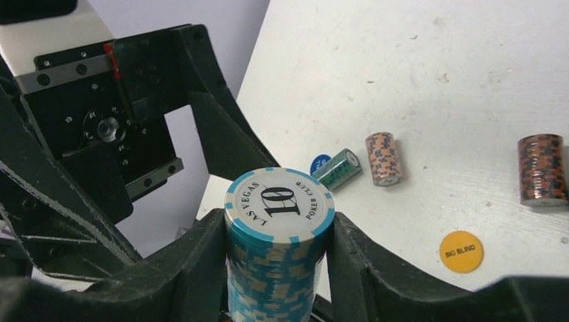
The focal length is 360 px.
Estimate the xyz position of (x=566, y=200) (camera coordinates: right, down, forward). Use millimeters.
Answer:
(269, 38, 342)

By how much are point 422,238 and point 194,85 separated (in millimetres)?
352

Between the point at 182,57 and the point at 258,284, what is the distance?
0.158 meters

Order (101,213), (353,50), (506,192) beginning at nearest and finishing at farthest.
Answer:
(101,213) < (506,192) < (353,50)

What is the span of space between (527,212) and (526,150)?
68mm

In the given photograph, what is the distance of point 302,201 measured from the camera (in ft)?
0.422

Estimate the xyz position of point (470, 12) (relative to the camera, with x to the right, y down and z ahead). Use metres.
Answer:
(0.256, -0.204, 0.500)

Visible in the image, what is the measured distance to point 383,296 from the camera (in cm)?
6.8

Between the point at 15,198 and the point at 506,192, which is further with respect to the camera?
the point at 506,192

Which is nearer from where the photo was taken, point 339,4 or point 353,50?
point 353,50

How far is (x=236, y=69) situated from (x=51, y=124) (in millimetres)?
784

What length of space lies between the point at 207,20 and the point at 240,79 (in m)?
0.163

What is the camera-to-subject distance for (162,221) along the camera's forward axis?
87.3cm

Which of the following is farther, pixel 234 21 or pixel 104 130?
pixel 234 21

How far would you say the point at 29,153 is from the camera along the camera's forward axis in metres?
0.156

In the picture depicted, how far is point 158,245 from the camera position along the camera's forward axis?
878 millimetres

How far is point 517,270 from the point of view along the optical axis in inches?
14.56

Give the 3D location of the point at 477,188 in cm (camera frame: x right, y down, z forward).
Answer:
(22.8, 3.2, 42.4)

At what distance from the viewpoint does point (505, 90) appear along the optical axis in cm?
43.6

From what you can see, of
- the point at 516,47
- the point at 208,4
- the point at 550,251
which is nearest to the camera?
the point at 550,251

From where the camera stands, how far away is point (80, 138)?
0.662 feet

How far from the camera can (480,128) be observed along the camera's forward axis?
0.444m

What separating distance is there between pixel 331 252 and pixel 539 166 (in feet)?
1.055
